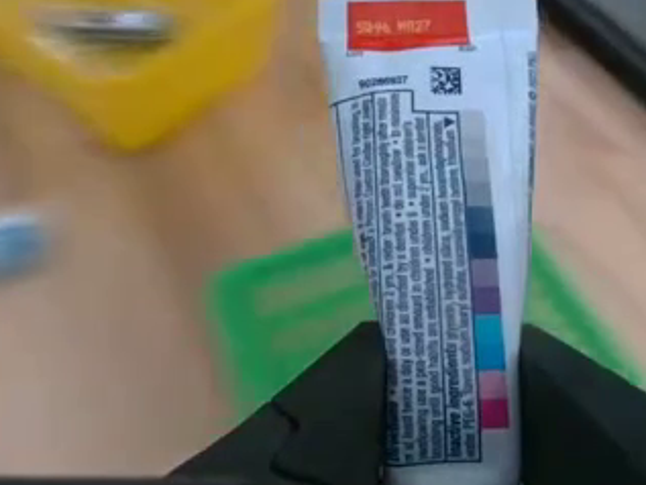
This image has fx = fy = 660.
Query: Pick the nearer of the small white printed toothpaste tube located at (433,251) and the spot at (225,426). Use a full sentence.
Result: Weighing the small white printed toothpaste tube located at (433,251) against the spot at (225,426) for camera distance, the nearer is the small white printed toothpaste tube located at (433,251).
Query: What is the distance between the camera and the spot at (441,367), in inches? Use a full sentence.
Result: The spot at (441,367) lies at roughly 3.7 in from the camera.
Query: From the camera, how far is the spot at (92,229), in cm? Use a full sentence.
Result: The spot at (92,229) appears at a camera distance of 28.9 cm.
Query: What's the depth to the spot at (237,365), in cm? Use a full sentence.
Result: Relative to the camera, the spot at (237,365) sits at a depth of 20.4 cm.
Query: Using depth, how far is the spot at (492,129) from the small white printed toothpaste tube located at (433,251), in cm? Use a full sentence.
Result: The vector from the spot at (492,129) to the small white printed toothpaste tube located at (433,251) has a length of 2.2 cm.
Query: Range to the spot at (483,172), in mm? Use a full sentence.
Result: In this image, the depth of the spot at (483,172) is roughly 102 mm.
